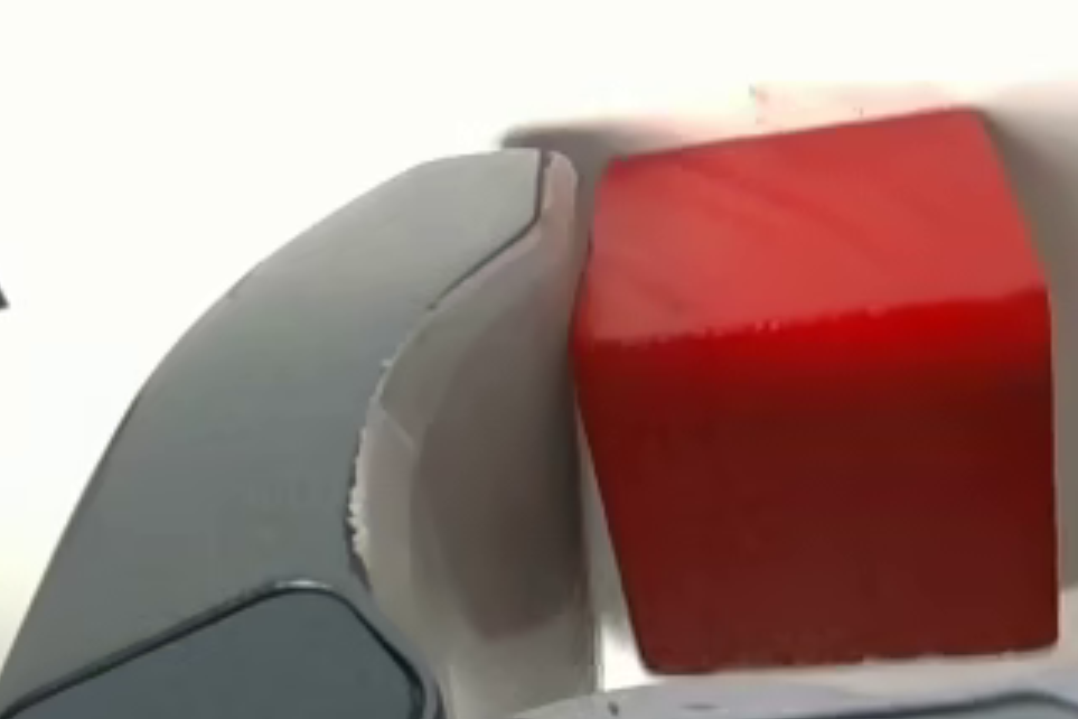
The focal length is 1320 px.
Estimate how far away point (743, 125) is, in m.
0.141
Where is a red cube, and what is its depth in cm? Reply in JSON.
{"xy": [811, 314], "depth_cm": 10.9}
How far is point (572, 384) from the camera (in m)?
0.115
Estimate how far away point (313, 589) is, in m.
0.074
